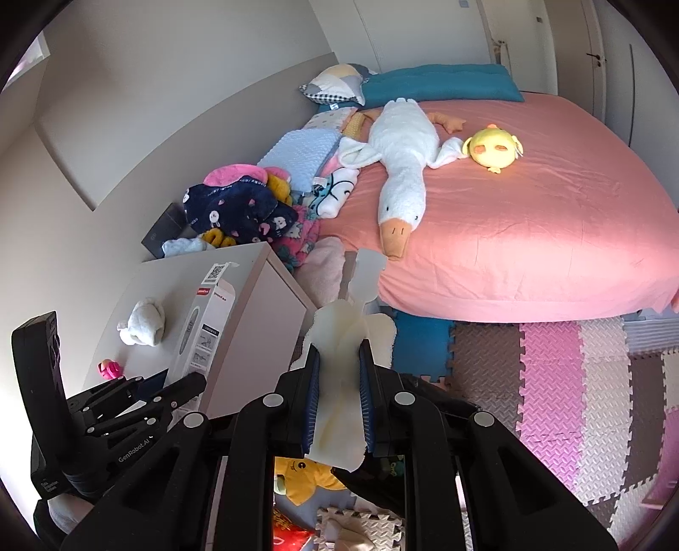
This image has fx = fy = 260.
Q: depth from camera for pixel (338, 379)
Roughly is fine. Tell me briefly.
A: 11 cm, roughly.
Q: Along the viewing direction, how far away is pixel (332, 283)? Roughly is fine. Tell me briefly.
A: Maybe 69 cm.
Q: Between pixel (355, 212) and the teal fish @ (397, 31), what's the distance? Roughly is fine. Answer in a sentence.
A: I don't see the teal fish anywhere in the frame.
Q: The white plush goose is how far from the camera? Roughly is fine. Tell me briefly.
A: 75 cm or so.
Q: Point to the yellow plush chick, then give the depth in cm.
A: (492, 148), 69 cm
